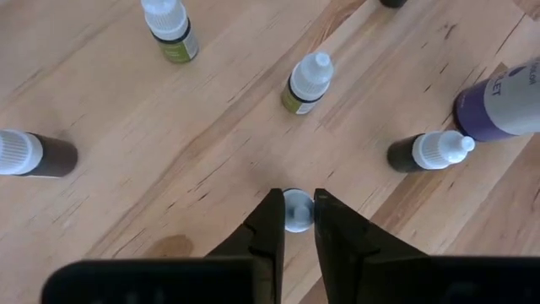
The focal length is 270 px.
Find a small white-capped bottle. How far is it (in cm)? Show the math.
Position in the image: (308, 84)
Edges: (291, 74), (326, 91)
Apparent size = sqrt((326 - 291)^2 + (91 - 74)^2) = 39 px
Physical size: about 1.7 cm
Distance from the camera = focal length * physical size / apparent size = 270 * 1.7 / 39 = 11.8 cm
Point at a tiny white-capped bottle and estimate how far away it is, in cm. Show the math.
Position in the image: (434, 150)
Edges: (429, 133), (432, 169)
Apparent size = sqrt((432 - 429)^2 + (169 - 133)^2) = 36 px
Physical size: about 1.7 cm
Distance from the camera = focal length * physical size / apparent size = 270 * 1.7 / 36 = 12.8 cm
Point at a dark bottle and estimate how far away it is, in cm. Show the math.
Position in the image: (36, 155)
Edges: (37, 175), (39, 135)
Apparent size = sqrt((39 - 37)^2 + (175 - 135)^2) = 40 px
Physical size: about 1.7 cm
Distance from the camera = focal length * physical size / apparent size = 270 * 1.7 / 40 = 11.5 cm
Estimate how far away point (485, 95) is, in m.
0.141
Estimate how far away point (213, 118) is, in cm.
14.7
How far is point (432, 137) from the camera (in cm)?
12.2
